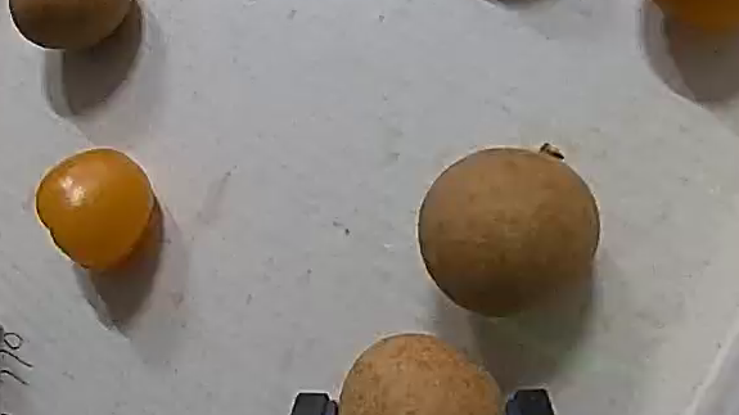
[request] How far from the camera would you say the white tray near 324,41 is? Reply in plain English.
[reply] Measured from the camera, the white tray near 324,41 is 0.143m away.
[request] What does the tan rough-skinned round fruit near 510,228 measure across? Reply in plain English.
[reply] The real-world width of the tan rough-skinned round fruit near 510,228 is close to 0.025m.
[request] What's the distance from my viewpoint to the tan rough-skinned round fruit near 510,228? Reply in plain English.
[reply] The distance between the lens and the tan rough-skinned round fruit near 510,228 is 0.109m.
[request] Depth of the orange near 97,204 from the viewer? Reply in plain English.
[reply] The camera depth at the orange near 97,204 is 0.131m.
